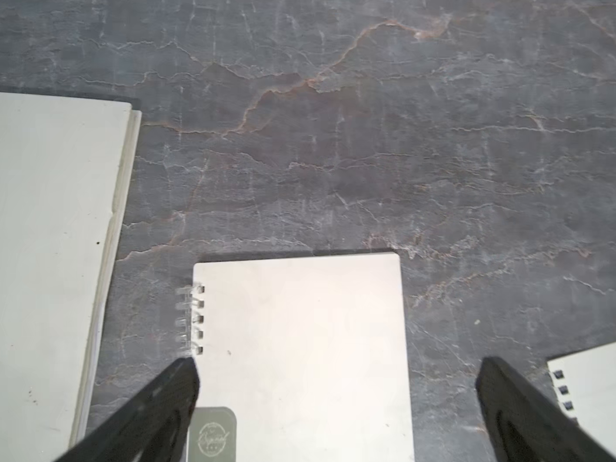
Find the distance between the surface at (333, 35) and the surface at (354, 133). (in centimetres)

About 8.2cm.

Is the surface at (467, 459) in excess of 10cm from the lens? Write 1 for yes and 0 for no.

1

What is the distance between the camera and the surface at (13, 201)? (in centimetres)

About 24.1cm.

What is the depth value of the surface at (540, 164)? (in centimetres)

About 20.8cm.

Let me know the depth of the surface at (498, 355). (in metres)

About 0.199m.

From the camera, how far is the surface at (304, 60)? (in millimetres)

About 234mm.

